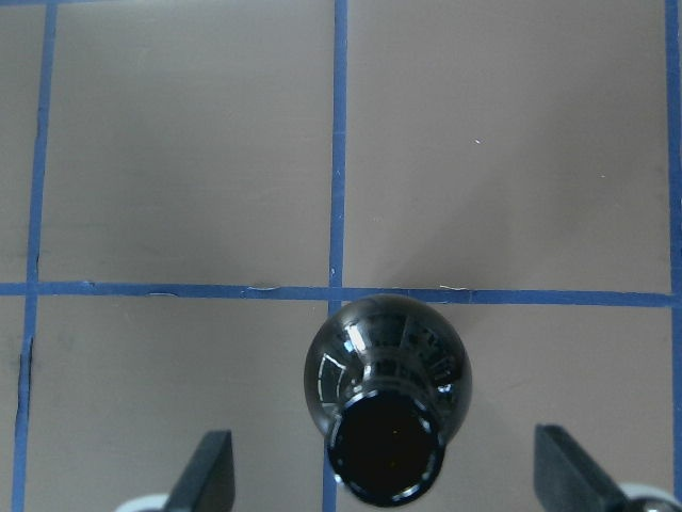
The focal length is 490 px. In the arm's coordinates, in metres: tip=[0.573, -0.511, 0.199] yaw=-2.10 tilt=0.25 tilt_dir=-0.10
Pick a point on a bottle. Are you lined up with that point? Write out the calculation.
Bottle: pixel (387, 379)
Spot straight below the gripper: (380, 438)
Gap right in the image ≈ 0.002 m
Gap up in the image ≈ 0.018 m
Image right, in the arm's axes = (cos(yaw), sin(yaw)) = (cos(-2.10), sin(-2.10)) = (-0.505, -0.863)
Image up, in the arm's axes = (-sin(yaw), cos(yaw)) = (0.863, -0.505)
Move = gap right × image right + gap up × image up = 0.002 × (-0.505, -0.863) + 0.018 × (0.863, -0.505) = (0.015, -0.011) m
New position = tip + move = (0.573, -0.511) + (0.015, -0.011) = (0.588, -0.522) m
Distance to move = √(0.015² + (-0.011)²) = 0.019 m
Lined up (within 0.02 m)? 0.019 < 0.02, so yes
